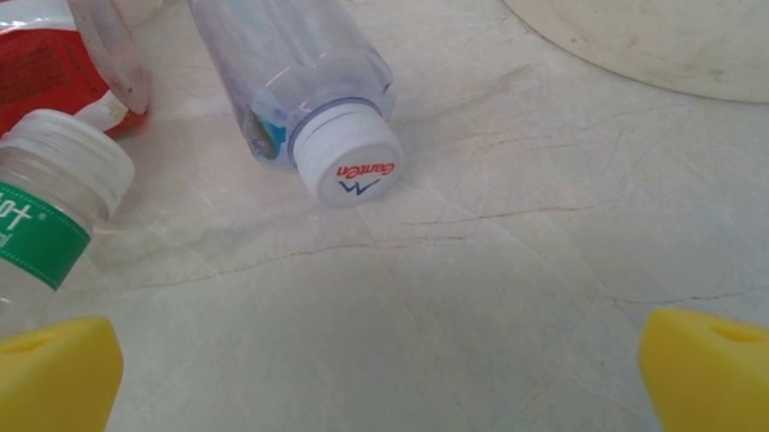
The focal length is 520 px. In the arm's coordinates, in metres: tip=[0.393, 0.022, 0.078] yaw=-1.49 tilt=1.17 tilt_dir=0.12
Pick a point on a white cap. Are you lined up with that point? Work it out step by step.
White cap: pixel (346, 152)
Going straight down, the gripper lands at: (398, 426)
Offset right in the image ≈ -0.010 m
Offset up in the image ≈ 0.063 m
Image right, in the arm's axes = (cos(yaw), sin(yaw)) = (cos(-1.49), sin(-1.49)) = (0.081, -0.997)
Image up, in the arm's axes = (-sin(yaw), cos(yaw)) = (0.997, 0.081)
Move = offset right × image right + offset up × image up = -0.010 × (0.081, -0.997) + 0.063 × (0.997, 0.081) = (0.062, 0.015) m
Goal = tip + move = (0.393, 0.022) + (0.062, 0.015) = (0.455, 0.037) m
Length of the move = √(0.062² + 0.015²) = 0.064 m
Lined up (within 0.02 m)? 0.064 ≥ 0.02, so no
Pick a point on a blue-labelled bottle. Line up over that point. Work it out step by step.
Blue-labelled bottle: pixel (305, 79)
Going straight down, the gripper lands at: (398, 426)
Offset right in the image ≈ -0.023 m
Offset up in the image ≈ 0.088 m
Image right, in the arm's axes = (cos(yaw), sin(yaw)) = (cos(-1.49), sin(-1.49)) = (0.081, -0.997)
Image up, in the arm's axes = (-sin(yaw), cos(yaw)) = (0.997, 0.081)
Move = offset right × image right + offset up × image up = -0.023 × (0.081, -0.997) + 0.088 × (0.997, 0.081) = (0.086, 0.030) m
Goal = tip + move = (0.393, 0.022) + (0.086, 0.030) = (0.479, 0.052) m
Length of the move = √(0.086² + 0.030²) = 0.091 m
Lined up to begin with (within 0.02 m)? 0.091 ≥ 0.02, so no
